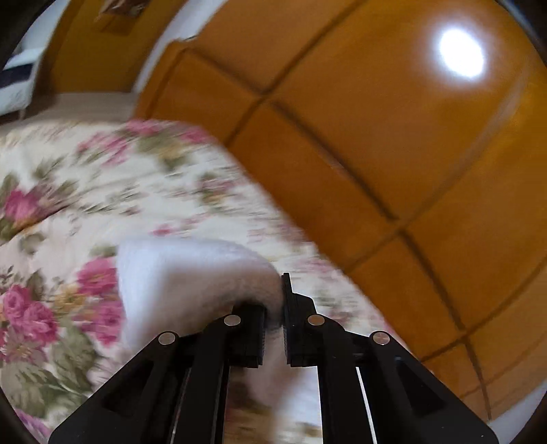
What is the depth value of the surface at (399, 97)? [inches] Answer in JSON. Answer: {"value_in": 11.2}
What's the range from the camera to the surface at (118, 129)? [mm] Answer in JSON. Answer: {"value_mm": 205}
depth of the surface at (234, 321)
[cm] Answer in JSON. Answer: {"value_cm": 7.3}
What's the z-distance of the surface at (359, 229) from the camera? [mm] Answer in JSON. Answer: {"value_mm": 406}
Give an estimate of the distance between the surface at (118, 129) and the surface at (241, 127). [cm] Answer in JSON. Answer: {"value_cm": 29.7}
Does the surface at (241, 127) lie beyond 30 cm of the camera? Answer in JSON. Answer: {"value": true}
